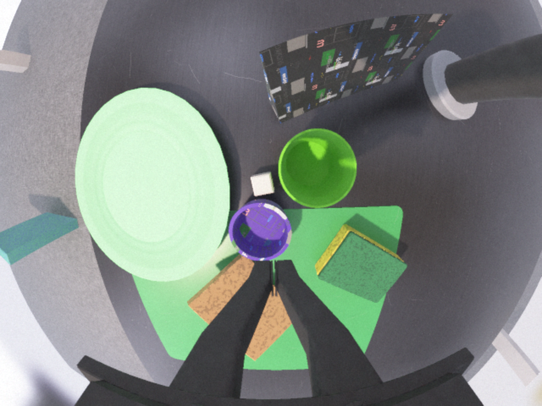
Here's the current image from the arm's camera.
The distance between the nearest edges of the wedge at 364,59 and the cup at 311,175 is 25 mm.
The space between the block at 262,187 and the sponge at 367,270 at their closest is 84 mm.
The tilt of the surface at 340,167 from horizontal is 84°.
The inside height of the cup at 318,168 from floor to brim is 56 mm.
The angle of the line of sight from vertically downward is 15°.
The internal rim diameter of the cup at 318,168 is 55 mm.
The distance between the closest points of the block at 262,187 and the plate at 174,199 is 21 mm.
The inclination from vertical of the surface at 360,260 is 90°.
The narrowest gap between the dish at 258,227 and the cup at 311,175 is 24 mm.
